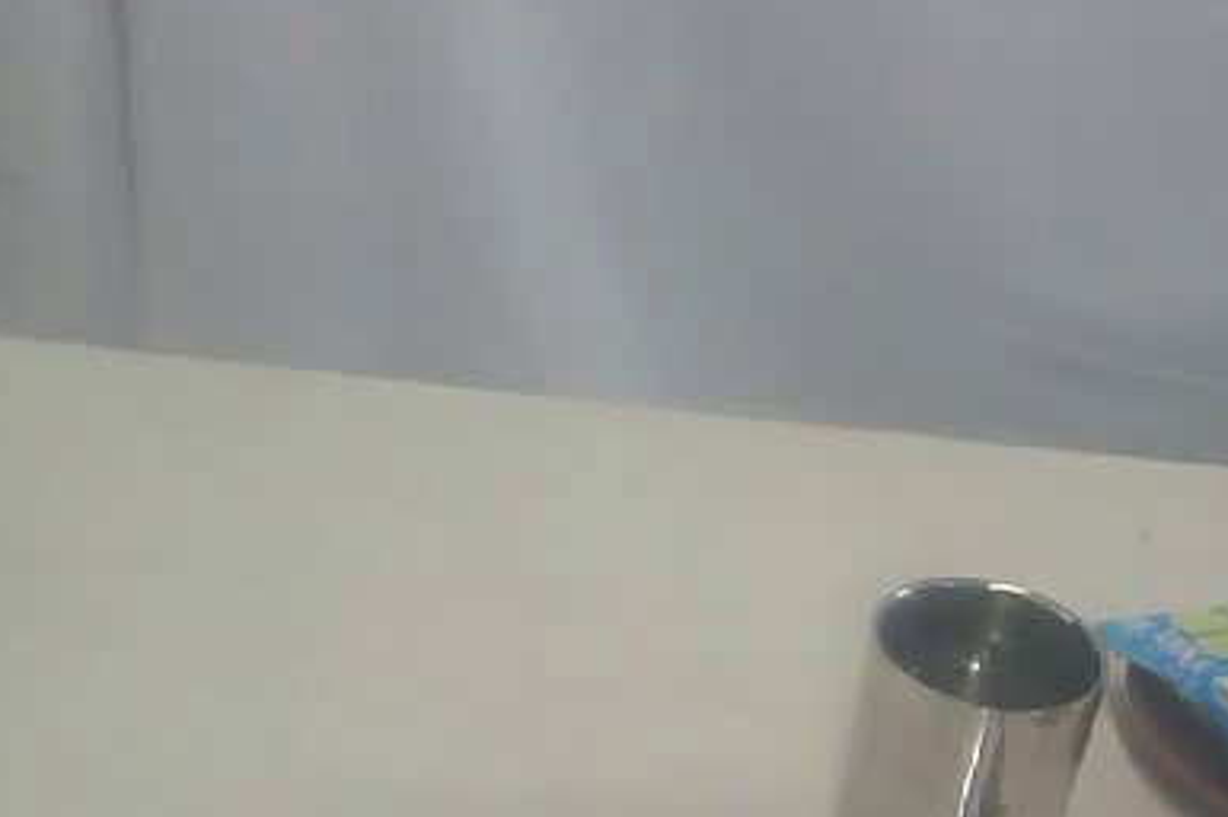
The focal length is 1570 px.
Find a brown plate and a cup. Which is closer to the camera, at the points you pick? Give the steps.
Brown plate: pixel (1175, 748), depth ≈ 53.2 cm
Cup: pixel (1003, 716), depth ≈ 41.8 cm
Compare the depths: 41.8 < 53.2
Closer to the camera: cup
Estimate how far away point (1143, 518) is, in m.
0.715
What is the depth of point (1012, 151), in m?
1.043
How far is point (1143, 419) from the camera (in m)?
1.171
